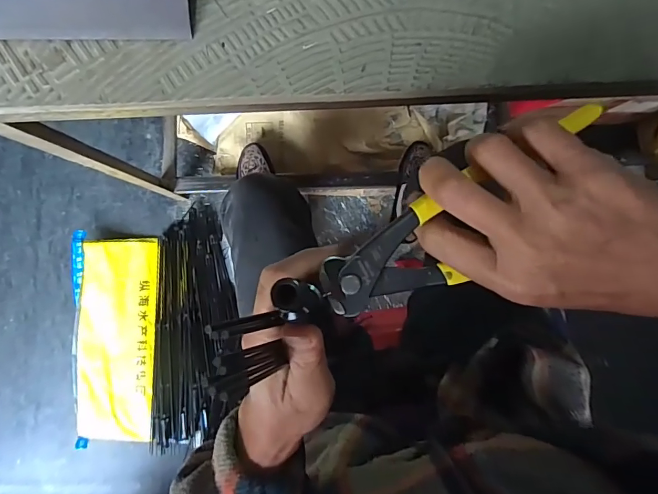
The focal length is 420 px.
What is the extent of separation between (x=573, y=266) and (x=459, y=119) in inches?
38.93

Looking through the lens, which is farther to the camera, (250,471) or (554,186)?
(250,471)

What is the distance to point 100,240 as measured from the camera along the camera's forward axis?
107.3cm

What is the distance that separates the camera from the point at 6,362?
1.097m

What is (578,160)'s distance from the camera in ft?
0.640

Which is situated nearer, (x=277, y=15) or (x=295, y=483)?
(x=295, y=483)

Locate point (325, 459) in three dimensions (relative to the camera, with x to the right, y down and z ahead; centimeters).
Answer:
(-0.7, 18.4, 39.5)

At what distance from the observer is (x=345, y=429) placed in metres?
0.398

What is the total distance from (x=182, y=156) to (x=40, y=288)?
0.533 meters

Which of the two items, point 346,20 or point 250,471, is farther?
point 346,20

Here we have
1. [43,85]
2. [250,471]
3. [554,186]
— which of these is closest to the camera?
[554,186]

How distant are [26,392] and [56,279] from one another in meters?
0.321

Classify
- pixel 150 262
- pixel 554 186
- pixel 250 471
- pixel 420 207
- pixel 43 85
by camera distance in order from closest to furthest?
1. pixel 554 186
2. pixel 420 207
3. pixel 250 471
4. pixel 43 85
5. pixel 150 262

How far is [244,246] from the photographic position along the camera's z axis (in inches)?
20.19

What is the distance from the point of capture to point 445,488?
0.264 m

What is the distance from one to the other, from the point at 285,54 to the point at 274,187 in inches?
9.28

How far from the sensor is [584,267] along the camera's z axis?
0.657 ft

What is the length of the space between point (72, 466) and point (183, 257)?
63.2cm

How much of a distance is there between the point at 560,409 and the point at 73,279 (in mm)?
1071

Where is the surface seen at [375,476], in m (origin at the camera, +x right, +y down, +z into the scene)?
(0.028, 0.151, 0.304)

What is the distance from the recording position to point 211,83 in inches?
12.61

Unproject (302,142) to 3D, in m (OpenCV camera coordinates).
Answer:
(-0.069, -0.256, 1.001)

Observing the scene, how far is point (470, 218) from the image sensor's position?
0.204 metres
